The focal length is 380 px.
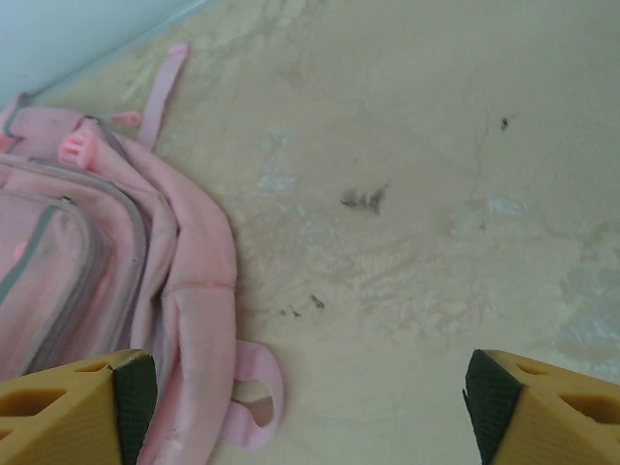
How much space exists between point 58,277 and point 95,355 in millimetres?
55

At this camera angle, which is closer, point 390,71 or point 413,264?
point 413,264

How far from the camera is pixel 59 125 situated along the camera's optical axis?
1.190ft

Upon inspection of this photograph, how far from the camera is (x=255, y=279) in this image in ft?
0.888

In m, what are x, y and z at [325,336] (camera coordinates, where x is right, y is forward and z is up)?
(0.011, 0.239, -0.067)

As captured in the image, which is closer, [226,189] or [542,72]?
[542,72]

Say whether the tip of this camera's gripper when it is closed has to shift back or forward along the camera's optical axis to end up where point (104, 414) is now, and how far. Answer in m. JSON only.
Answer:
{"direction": "back", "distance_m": 0.020}

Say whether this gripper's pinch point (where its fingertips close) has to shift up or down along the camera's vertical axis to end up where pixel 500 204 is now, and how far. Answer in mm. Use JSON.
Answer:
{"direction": "up", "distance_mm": 49}

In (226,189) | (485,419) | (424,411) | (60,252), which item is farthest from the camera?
(226,189)

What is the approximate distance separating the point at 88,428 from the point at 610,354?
0.720ft

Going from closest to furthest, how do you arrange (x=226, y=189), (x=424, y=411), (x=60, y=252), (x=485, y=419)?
(x=485, y=419) → (x=424, y=411) → (x=60, y=252) → (x=226, y=189)

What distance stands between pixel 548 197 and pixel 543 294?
5.6 cm

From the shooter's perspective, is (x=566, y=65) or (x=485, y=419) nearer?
(x=485, y=419)

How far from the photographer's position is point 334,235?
25.8 centimetres

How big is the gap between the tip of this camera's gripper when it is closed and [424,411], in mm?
143

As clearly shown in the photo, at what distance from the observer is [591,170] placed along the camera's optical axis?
8.30 inches

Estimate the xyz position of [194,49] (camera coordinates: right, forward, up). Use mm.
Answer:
(-114, 379, 180)

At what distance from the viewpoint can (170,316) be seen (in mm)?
222

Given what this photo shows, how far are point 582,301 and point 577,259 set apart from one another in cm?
2.2

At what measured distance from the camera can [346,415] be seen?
0.720 feet

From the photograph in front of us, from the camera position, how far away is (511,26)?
0.839ft

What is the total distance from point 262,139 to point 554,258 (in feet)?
0.716

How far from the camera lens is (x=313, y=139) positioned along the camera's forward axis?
289 millimetres

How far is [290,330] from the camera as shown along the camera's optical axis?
0.249 metres

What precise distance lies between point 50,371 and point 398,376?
0.180 meters

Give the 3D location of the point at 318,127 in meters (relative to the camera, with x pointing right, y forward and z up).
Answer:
(0.008, 0.291, 0.078)

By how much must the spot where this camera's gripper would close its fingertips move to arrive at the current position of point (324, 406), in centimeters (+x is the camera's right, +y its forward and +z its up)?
(0.9, 13.2, -7.1)
